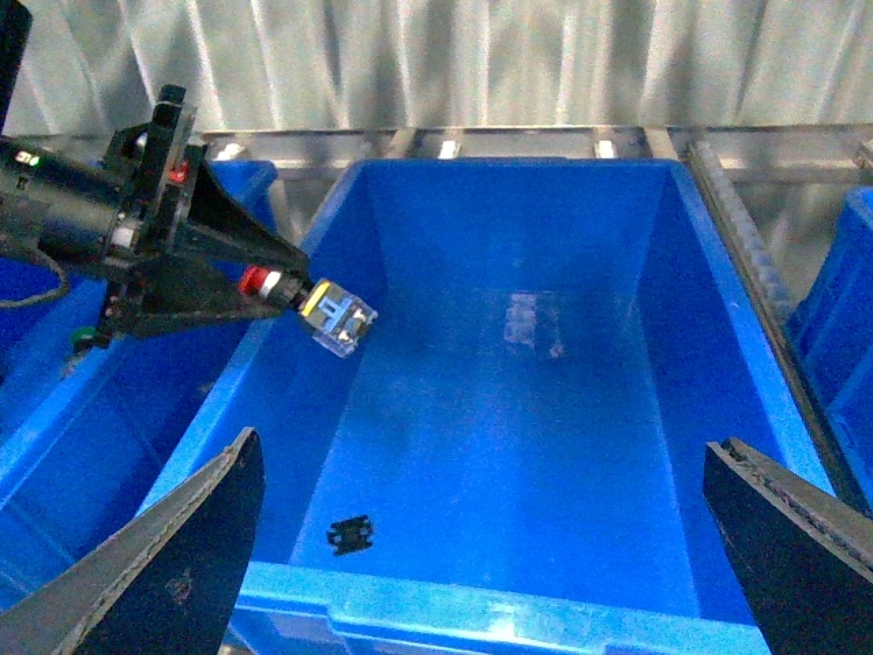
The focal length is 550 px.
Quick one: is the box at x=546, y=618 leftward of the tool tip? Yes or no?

no

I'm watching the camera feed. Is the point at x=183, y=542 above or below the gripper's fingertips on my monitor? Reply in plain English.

The point at x=183, y=542 appears below the gripper's fingertips in the 2D image.

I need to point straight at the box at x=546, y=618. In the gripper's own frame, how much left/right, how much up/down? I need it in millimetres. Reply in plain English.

Move 37 mm right and 146 mm down.

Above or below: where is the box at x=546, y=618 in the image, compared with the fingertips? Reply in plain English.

The box at x=546, y=618 appears below the fingertips in the image.

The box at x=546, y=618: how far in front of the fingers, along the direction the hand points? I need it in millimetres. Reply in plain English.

Roughly 60 mm ahead of the tips.

